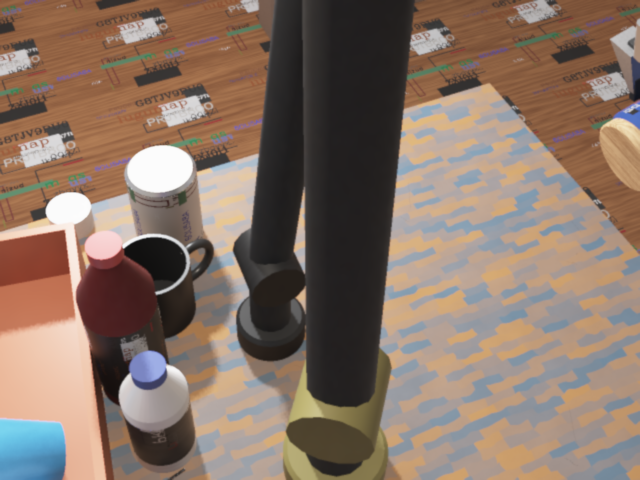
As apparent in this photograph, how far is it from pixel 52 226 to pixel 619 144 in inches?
23.06

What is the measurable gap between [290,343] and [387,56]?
0.495 m

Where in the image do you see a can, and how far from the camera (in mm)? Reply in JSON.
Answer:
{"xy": [165, 194], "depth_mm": 914}

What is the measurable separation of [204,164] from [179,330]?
42.01 inches

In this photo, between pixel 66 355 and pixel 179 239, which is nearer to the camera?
pixel 66 355

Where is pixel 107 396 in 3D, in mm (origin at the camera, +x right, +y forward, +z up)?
(-208, 882, -153)

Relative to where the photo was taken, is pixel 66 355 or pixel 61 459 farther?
pixel 66 355

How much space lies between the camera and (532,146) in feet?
3.695

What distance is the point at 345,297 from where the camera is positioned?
0.595 meters

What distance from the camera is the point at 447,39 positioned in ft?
7.422

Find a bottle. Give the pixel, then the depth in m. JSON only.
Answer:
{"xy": [158, 413], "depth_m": 0.760}

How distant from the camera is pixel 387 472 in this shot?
84.2 cm

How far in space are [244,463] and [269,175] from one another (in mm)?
285

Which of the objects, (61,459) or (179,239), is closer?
(61,459)

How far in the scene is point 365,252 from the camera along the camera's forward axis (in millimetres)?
562

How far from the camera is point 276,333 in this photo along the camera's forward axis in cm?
89.6

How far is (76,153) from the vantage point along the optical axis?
6.474 feet

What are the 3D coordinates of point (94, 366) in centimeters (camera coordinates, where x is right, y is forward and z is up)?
(-21.3, 85.1, -11.9)

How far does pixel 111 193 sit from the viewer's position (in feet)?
6.236
